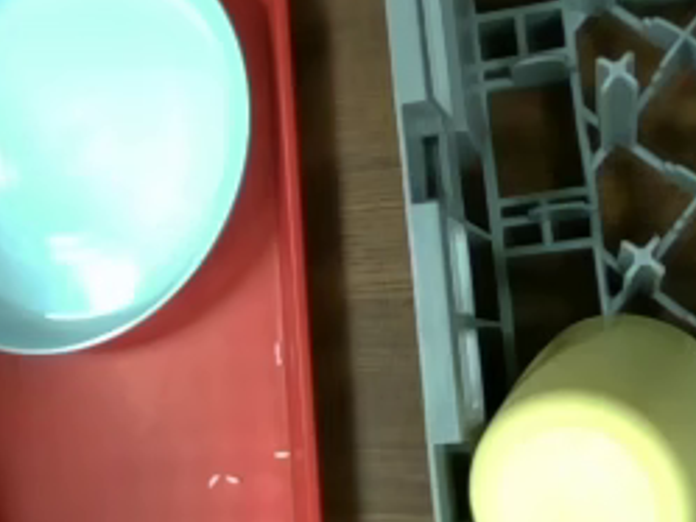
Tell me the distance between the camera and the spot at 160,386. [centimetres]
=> That's 37.8 centimeters.
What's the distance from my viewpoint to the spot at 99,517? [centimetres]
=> Around 38.1 centimeters.
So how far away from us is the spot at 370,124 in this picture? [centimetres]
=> Depth: 36.5 centimeters.
